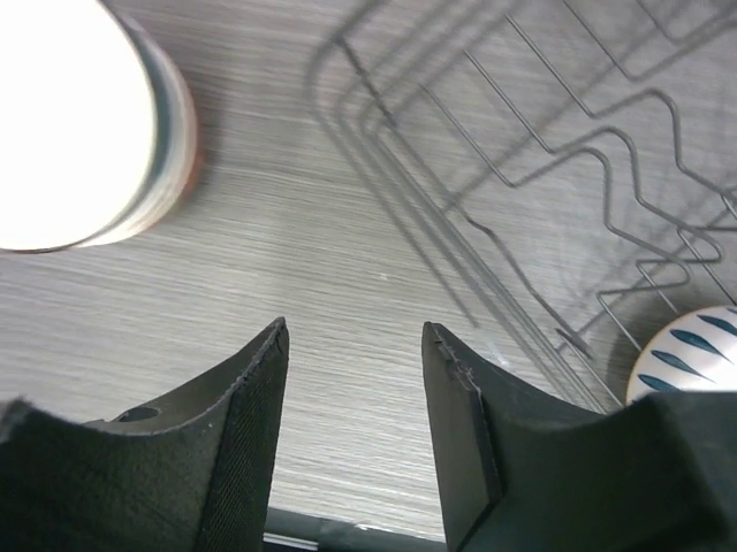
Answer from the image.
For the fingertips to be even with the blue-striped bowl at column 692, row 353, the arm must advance 38 millimeters.
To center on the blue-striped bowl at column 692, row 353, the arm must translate right.
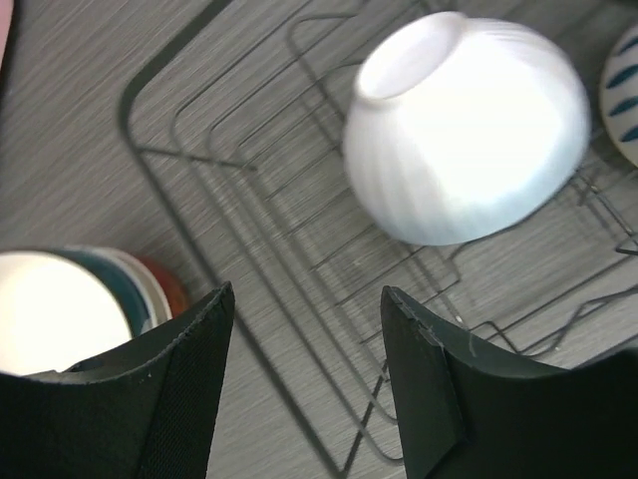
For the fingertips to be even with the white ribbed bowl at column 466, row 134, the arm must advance 50 millimeters.
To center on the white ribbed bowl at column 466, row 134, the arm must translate right.
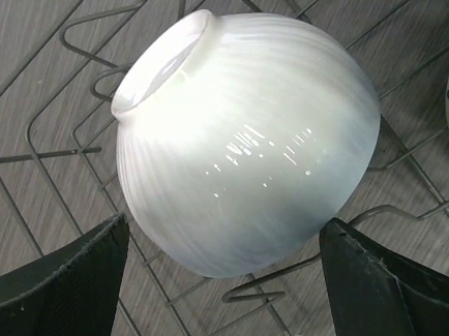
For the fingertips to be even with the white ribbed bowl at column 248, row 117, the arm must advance 11 millimeters.
